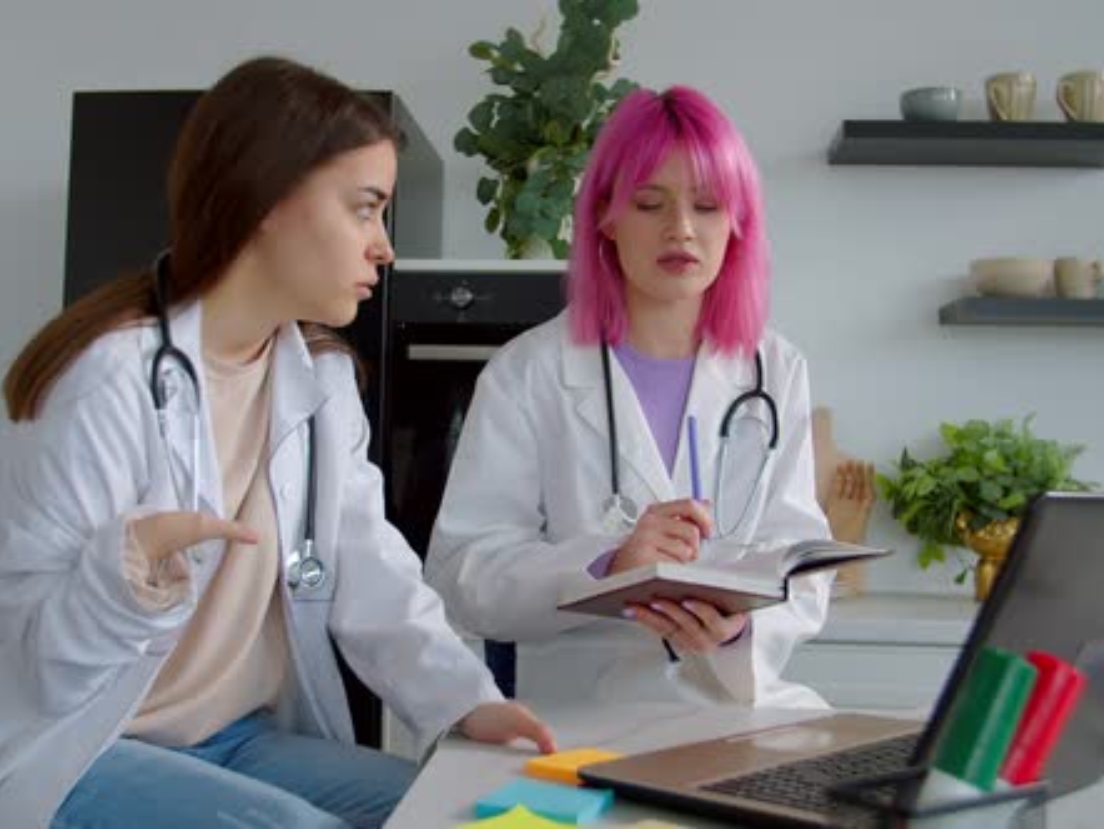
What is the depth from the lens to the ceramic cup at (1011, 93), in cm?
297.7
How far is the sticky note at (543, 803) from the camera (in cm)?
92.5
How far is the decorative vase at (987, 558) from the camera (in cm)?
284.2
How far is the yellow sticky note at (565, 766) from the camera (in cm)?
103.5
